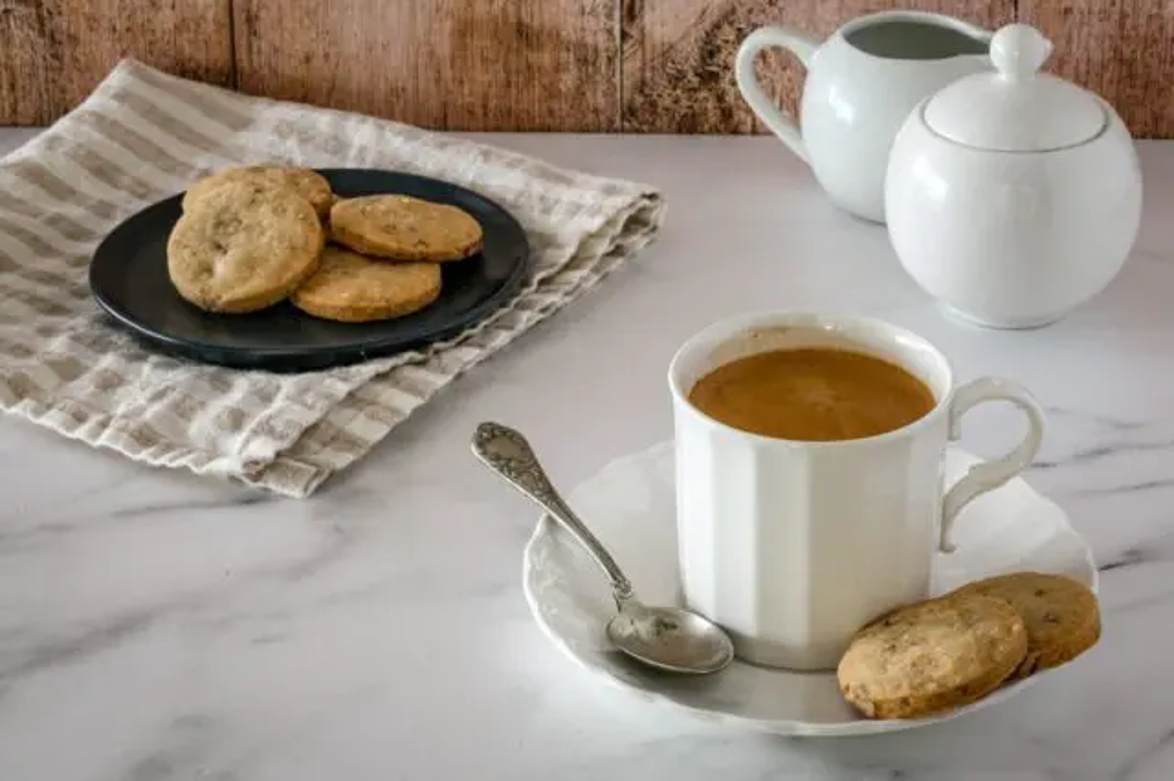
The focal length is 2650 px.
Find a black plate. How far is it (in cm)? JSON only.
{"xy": [285, 323], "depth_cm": 90.7}
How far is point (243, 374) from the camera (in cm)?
88.8
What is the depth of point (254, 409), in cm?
86.3
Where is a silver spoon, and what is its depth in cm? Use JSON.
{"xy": [633, 616], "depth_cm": 73.6}
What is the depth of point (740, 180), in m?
1.042
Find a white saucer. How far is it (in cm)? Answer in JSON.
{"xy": [743, 684], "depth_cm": 71.9}
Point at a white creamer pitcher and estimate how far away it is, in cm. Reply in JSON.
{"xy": [861, 92], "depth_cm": 95.5}
